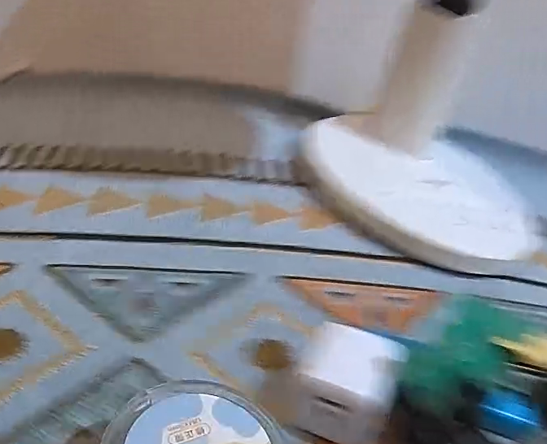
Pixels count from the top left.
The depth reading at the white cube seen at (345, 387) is 5.6 in.
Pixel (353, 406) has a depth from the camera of 5.6 in.
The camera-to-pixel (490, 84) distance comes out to 15.2 in.
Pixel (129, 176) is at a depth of 10.2 in.
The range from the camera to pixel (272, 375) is 6.8 in.
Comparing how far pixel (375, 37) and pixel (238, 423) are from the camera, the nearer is pixel (238, 423).
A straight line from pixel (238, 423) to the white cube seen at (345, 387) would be 1.7 in long.
